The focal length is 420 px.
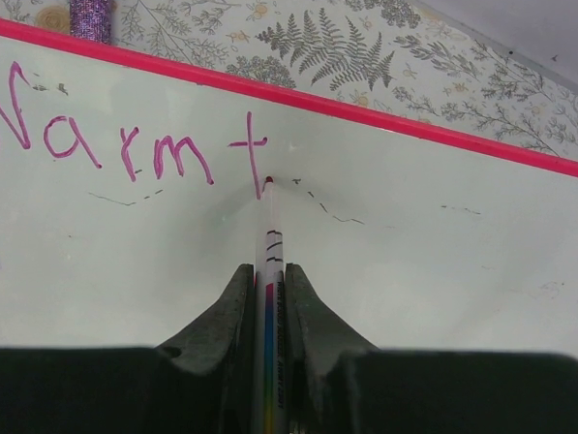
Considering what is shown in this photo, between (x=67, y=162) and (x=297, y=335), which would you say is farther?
(x=67, y=162)

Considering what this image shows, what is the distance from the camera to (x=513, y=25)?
1.665 ft

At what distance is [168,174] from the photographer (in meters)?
0.199

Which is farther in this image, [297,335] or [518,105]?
[518,105]

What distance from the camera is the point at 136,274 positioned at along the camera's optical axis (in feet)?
0.782

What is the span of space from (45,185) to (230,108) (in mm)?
106

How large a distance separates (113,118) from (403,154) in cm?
13.0

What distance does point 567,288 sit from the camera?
0.738ft

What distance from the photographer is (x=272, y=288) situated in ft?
0.407

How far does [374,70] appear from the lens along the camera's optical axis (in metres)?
0.475

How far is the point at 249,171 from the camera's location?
0.645 feet

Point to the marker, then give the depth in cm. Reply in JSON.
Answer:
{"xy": [268, 229], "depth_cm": 16.2}

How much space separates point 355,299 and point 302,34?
1.128ft

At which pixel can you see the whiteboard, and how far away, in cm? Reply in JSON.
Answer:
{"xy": [438, 237], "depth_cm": 20.8}

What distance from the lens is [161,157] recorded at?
194 millimetres

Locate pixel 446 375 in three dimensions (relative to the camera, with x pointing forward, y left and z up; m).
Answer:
(0.033, -0.012, -0.012)

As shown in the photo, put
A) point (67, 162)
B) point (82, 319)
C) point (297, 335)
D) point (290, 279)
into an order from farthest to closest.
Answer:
point (82, 319) → point (67, 162) → point (290, 279) → point (297, 335)

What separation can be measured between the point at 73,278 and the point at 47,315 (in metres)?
0.042

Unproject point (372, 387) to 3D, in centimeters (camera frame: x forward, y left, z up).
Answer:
(3.6, -0.7, -1.5)
